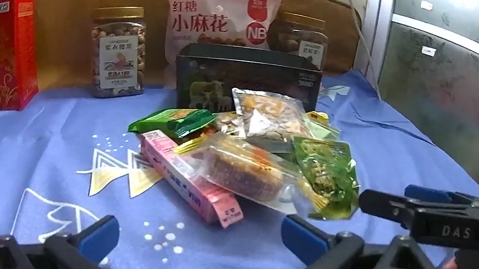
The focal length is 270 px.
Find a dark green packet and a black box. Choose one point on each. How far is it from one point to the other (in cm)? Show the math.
Dark green packet: at (174, 122), depth ≈ 27.7 cm
Black box: at (247, 79), depth ≈ 34.9 cm
Gap across the image ≈ 11.4 cm
Depth gap = 34.9 - 27.7 = 7.2 cm
Total distance = √(gap across the image² + depth gap²) = √(11.4² + 7.2²) = 13.5 cm
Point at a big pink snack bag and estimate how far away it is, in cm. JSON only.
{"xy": [218, 15], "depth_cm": 42.8}
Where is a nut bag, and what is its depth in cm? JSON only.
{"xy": [268, 116], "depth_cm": 28.3}
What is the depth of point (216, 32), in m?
0.44
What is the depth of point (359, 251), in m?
0.08
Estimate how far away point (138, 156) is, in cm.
26.8
